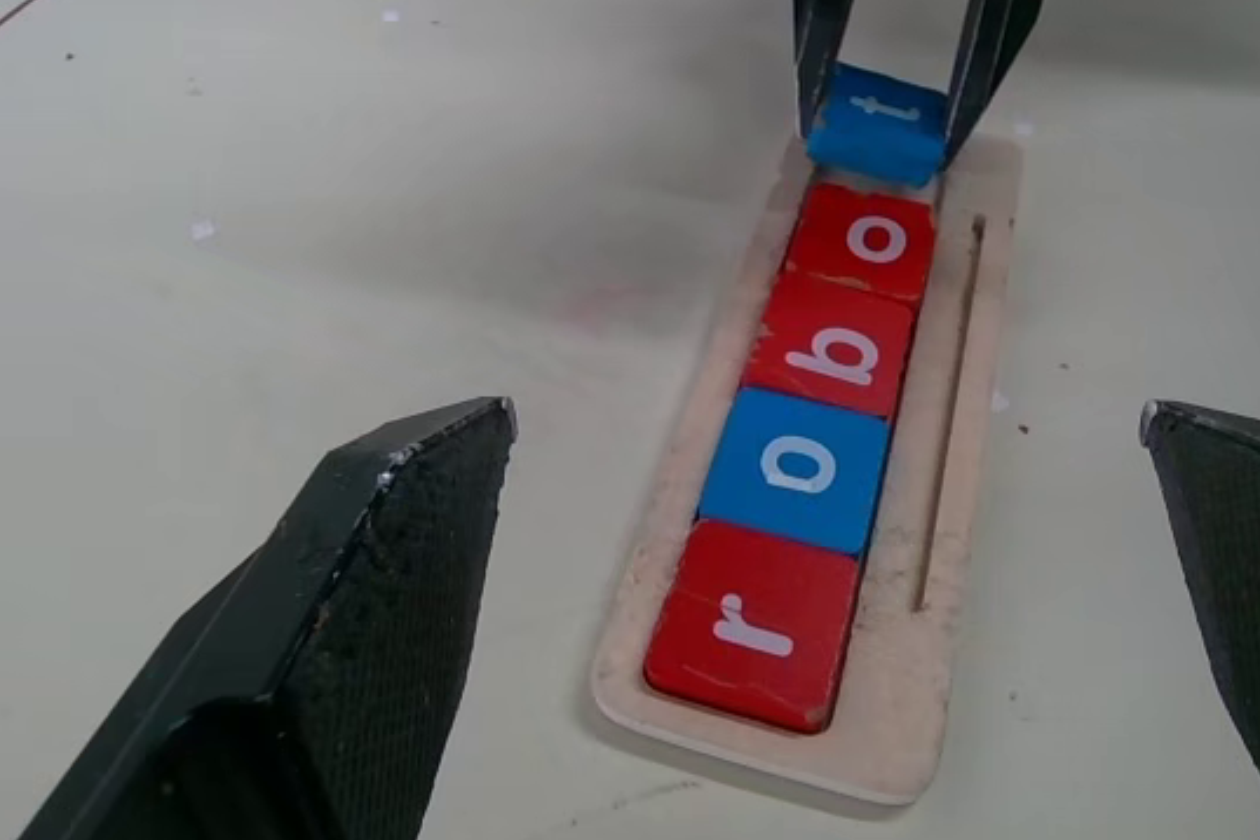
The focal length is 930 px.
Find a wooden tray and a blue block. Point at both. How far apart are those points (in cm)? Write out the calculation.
Wooden tray: at (878, 747), depth: about 13.9 cm
Blue block: at (796, 470), depth: about 16.3 cm
Difference across the image: about 4.1 cm
Depth difference = 16.3 - 13.9 = 2.4 cm
Distance = sqrt(difference across the image^2 + depth difference^2) = sqrt(4.1^2 + 2.4^2) = 4.8 cm
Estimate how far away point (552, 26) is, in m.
0.244
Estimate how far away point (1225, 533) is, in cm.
8.3
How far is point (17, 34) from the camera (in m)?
0.224
